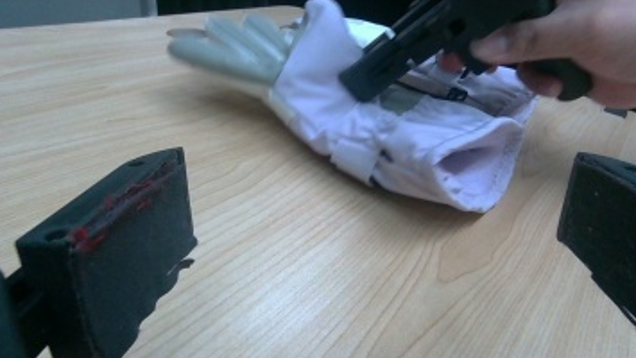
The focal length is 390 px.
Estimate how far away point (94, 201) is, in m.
0.062
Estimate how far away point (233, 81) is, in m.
0.268
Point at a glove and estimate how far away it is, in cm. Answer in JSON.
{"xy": [429, 147], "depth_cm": 19.3}
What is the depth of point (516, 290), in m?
0.175
